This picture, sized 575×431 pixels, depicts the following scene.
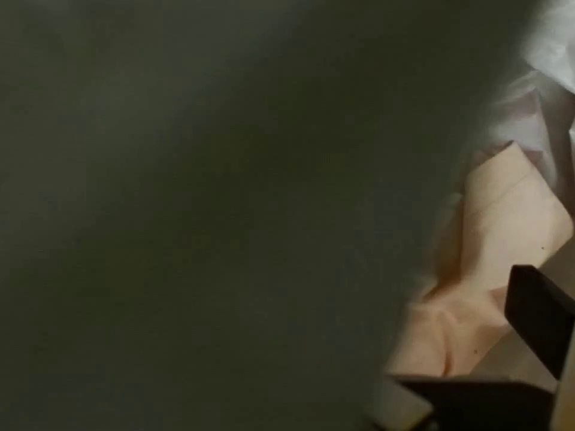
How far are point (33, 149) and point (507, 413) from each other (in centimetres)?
17.1

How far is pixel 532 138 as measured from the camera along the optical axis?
7.98 inches

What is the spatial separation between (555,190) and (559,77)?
0.173ft

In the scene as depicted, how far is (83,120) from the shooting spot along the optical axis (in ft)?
0.553

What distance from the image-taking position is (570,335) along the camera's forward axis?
121 mm

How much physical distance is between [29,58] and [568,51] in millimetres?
220

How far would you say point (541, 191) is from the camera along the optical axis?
20.1cm

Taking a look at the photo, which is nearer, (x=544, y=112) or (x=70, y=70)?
(x=70, y=70)

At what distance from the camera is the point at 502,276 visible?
0.200 m

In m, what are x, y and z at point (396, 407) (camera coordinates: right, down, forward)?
(0.018, 0.032, 0.073)

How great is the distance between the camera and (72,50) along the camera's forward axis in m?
0.164

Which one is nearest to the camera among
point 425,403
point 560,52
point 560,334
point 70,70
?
point 425,403

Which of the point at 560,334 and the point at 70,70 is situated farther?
the point at 70,70

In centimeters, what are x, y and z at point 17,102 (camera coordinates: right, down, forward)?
(-9.7, -4.1, 16.3)

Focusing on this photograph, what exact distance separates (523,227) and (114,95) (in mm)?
186

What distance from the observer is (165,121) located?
167 millimetres

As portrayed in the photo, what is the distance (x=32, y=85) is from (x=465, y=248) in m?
0.191

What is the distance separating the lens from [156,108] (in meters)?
0.168

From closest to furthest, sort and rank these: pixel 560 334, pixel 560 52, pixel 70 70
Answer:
pixel 560 334 < pixel 70 70 < pixel 560 52

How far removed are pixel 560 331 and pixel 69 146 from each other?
177mm

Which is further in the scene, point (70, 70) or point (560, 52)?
point (560, 52)

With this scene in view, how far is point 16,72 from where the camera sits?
16.1 cm

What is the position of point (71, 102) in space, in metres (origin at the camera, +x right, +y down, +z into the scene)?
(-0.080, -0.042, 0.168)
